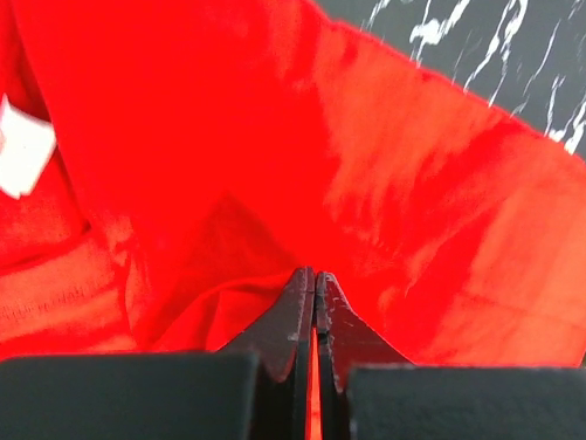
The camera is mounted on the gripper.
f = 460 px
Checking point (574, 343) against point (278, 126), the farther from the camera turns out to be point (574, 343).
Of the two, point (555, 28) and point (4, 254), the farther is point (555, 28).
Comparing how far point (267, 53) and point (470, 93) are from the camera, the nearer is point (267, 53).
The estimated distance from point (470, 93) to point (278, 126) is 0.144 meters.
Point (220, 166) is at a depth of 0.204 meters.
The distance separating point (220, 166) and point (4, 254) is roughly 0.090 meters.
